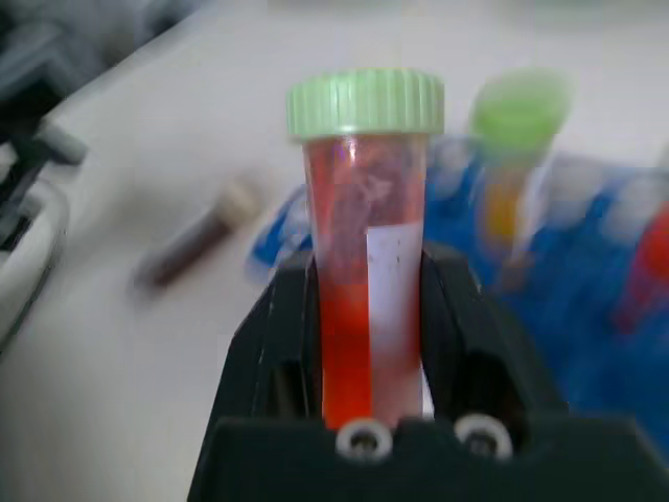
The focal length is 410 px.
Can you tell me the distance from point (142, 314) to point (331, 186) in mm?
292

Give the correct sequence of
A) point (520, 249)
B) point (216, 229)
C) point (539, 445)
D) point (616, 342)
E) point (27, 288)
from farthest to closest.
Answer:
1. point (27, 288)
2. point (216, 229)
3. point (520, 249)
4. point (616, 342)
5. point (539, 445)

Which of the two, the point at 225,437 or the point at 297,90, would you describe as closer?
the point at 225,437

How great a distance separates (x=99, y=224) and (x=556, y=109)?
41.8cm

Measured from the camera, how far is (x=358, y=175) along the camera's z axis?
3.15 inches

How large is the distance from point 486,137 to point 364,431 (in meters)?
0.141

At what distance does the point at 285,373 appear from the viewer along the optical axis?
6.6cm

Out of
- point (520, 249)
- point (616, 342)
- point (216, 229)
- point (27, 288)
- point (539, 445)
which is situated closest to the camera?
point (539, 445)

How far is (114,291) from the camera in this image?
350 mm

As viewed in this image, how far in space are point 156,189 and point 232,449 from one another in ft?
1.371

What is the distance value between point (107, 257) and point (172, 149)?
155 mm

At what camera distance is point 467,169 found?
25.5 centimetres

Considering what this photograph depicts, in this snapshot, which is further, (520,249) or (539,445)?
(520,249)

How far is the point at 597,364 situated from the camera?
0.556 ft

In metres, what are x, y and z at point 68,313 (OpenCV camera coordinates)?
(-0.230, 0.054, 0.352)

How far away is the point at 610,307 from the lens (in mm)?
181

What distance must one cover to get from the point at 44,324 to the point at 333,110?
385 millimetres

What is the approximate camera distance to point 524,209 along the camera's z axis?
18.4cm

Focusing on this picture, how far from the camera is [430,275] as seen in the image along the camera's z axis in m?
0.086

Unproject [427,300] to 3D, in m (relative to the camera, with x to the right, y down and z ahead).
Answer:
(0.020, 0.010, 0.087)

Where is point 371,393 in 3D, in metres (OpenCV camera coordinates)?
(0.008, 0.031, 0.090)

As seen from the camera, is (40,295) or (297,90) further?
(40,295)

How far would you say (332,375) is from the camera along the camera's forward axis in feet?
0.305
